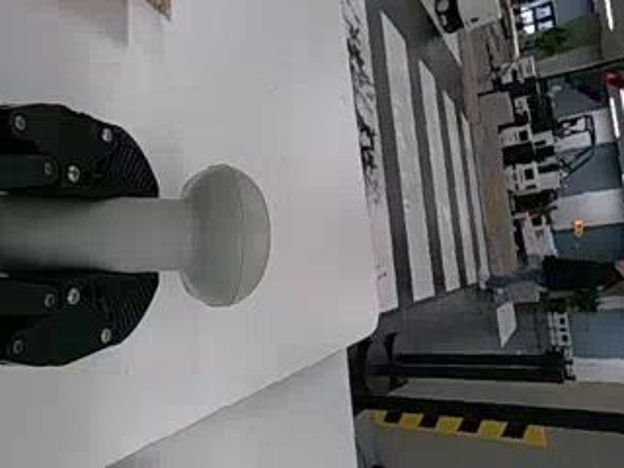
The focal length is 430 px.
Of the spot at pixel (x=385, y=100) and the spot at pixel (x=541, y=431), the more remote from the camera is the spot at pixel (x=385, y=100).
Relative to the camera, the spot at pixel (x=439, y=289) sits at a depth of 12 ft.
The camera sees the spot at pixel (x=420, y=26) at a depth of 14 ft.
Looking through the camera, the spot at pixel (x=504, y=117) is about 21 ft away.
